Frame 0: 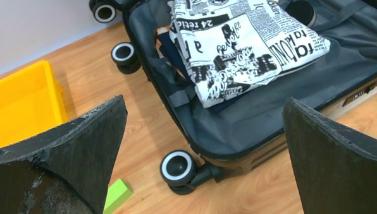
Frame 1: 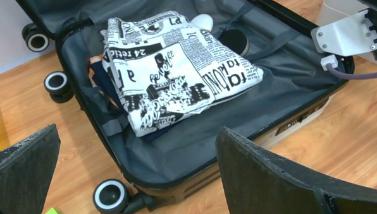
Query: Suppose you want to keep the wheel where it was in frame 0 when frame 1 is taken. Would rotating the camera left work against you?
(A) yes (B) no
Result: (B)
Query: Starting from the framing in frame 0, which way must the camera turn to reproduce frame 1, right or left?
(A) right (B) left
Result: (A)
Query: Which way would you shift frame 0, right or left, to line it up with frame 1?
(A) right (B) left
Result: (B)
